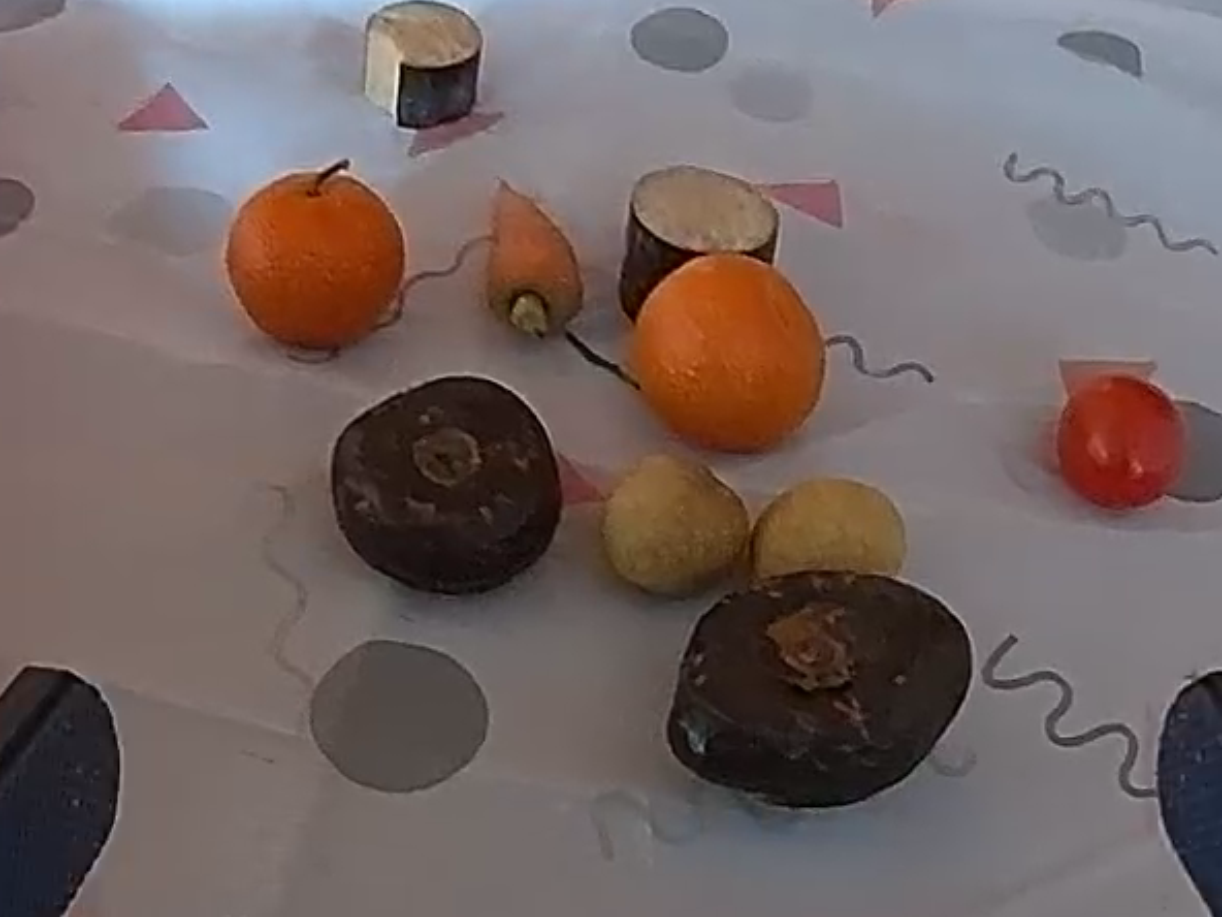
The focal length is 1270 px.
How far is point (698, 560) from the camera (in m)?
0.23
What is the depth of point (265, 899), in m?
0.17
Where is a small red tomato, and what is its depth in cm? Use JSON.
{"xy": [1115, 447], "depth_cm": 25.5}
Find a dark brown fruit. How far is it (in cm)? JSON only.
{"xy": [438, 476], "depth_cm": 22.6}
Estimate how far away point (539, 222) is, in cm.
30.2
